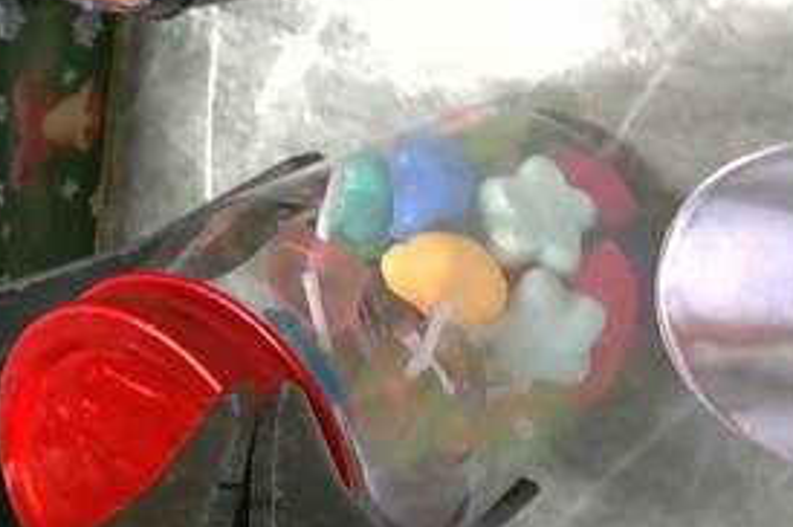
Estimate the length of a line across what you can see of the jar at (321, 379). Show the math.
Actual size: about 12.8 cm
Opposite edges: (9, 493), (635, 266)
Apparent size = sqrt((635 - 9)^2 + (493 - 266)^2) = 666 px
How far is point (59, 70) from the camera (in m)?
0.31
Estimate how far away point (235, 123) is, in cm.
30.9
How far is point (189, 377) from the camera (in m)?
0.16
